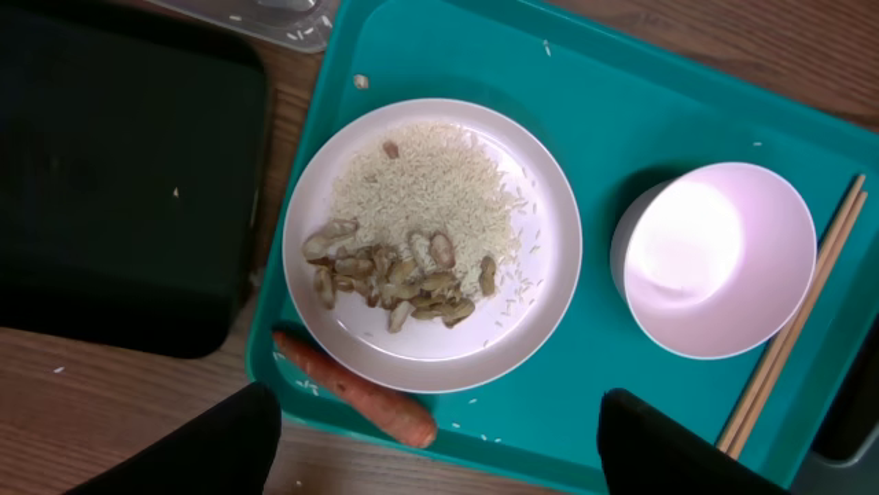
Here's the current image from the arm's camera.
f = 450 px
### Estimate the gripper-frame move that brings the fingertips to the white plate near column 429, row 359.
left: 0.7 centimeters, down: 13.2 centimeters, forward: 17.3 centimeters

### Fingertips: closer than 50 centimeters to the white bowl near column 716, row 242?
yes

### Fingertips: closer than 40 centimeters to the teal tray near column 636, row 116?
yes

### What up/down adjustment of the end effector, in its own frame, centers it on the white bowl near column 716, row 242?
down: 5.7 centimeters

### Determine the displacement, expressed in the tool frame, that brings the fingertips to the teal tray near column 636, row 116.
right: 12.9 centimeters, up: 2.2 centimeters, forward: 23.1 centimeters

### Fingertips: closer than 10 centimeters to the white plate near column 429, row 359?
no

